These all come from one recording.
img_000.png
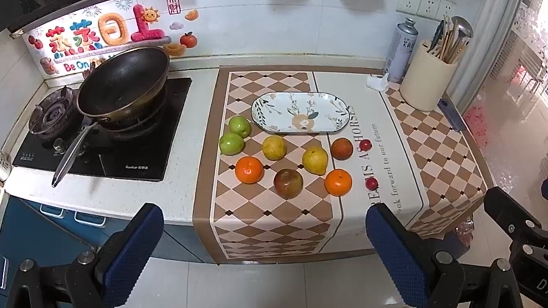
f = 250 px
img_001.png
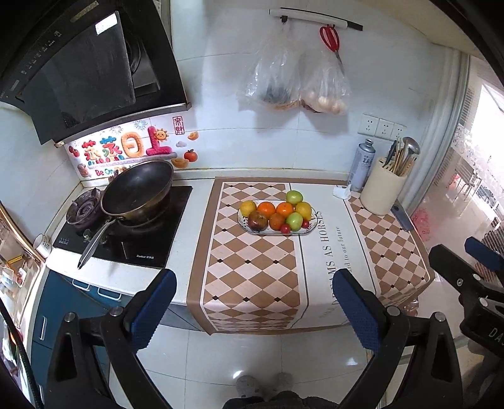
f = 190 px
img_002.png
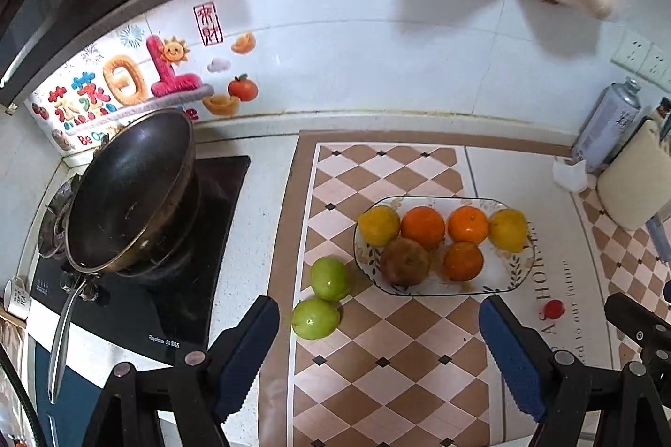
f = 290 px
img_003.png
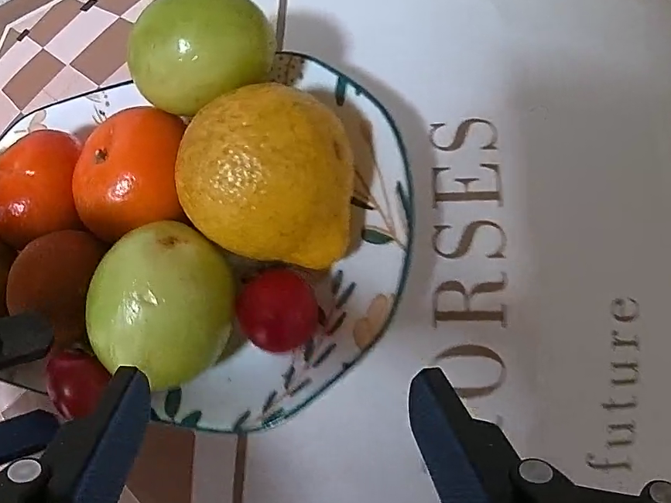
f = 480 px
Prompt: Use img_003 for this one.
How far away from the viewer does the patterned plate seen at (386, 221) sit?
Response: The camera's distance to the patterned plate seen at (386, 221) comes out to 16.5 cm.

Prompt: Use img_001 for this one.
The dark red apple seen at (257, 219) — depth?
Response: The estimated depth of the dark red apple seen at (257, 219) from the camera is 59.3 cm.

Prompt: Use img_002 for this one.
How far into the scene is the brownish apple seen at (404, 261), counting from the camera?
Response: The brownish apple seen at (404, 261) appears at a camera distance of 34.8 cm.

